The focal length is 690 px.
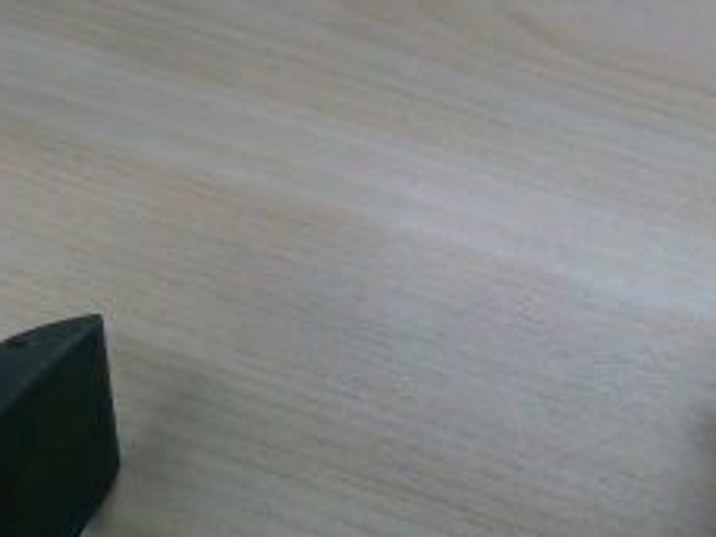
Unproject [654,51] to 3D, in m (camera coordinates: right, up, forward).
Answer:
(0.074, 0.054, 0.170)

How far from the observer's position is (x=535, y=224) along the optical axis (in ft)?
0.472

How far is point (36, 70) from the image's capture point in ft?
0.548

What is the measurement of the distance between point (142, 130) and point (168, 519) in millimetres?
88

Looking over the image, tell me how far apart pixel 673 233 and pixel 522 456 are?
6.0cm

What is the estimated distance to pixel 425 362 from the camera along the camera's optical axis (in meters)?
0.127

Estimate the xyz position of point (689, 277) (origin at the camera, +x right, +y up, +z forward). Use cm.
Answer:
(6.7, -0.2, 13.6)

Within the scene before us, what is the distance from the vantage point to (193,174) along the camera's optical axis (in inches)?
5.97

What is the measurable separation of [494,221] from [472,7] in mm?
67

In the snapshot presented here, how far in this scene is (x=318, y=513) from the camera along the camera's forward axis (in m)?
0.113

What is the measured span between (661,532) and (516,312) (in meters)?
0.046

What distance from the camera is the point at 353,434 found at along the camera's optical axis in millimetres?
122

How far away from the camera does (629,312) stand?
0.435 ft

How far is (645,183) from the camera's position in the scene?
0.149 metres

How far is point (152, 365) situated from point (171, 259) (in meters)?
0.024

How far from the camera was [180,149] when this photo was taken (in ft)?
0.511

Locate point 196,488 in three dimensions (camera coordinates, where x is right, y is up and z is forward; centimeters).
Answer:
(-2.8, -3.8, 11.7)

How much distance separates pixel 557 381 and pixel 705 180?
0.202 ft
